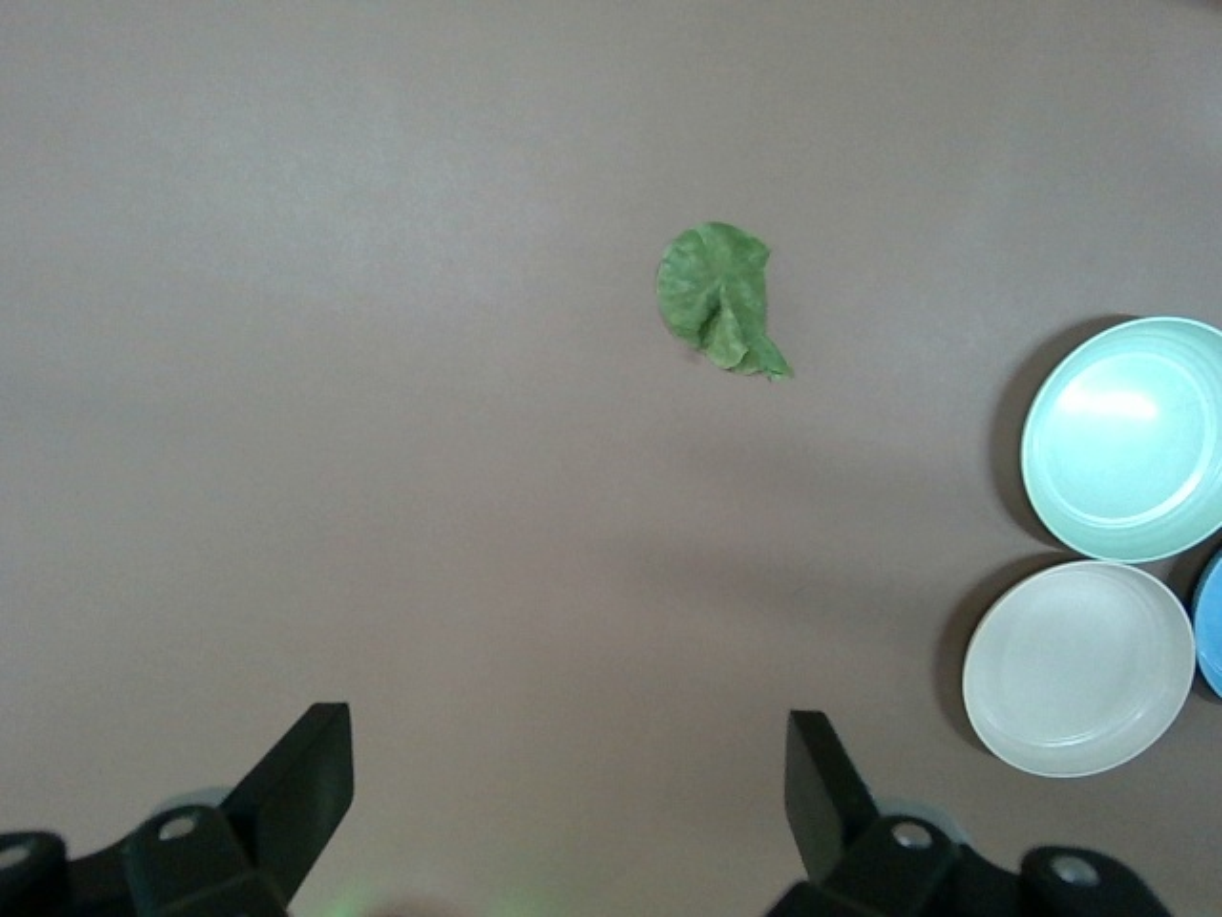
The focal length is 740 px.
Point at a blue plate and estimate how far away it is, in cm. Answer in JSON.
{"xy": [1121, 434], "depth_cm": 59.4}
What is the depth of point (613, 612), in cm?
62.5
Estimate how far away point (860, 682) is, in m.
0.642
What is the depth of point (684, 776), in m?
0.656
